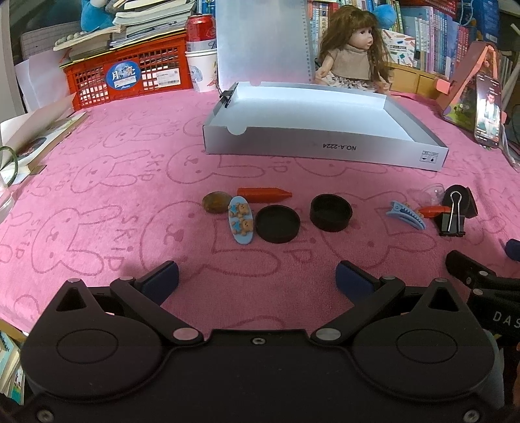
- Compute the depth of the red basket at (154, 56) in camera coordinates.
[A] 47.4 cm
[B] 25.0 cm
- A
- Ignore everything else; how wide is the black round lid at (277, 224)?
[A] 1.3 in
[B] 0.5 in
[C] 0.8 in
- A
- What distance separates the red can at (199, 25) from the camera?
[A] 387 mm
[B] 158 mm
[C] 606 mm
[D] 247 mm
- A
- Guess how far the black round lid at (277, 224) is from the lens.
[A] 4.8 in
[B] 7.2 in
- B
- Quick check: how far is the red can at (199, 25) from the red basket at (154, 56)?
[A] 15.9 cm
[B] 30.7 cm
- A
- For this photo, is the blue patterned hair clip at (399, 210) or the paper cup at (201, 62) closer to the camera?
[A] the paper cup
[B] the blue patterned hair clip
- B
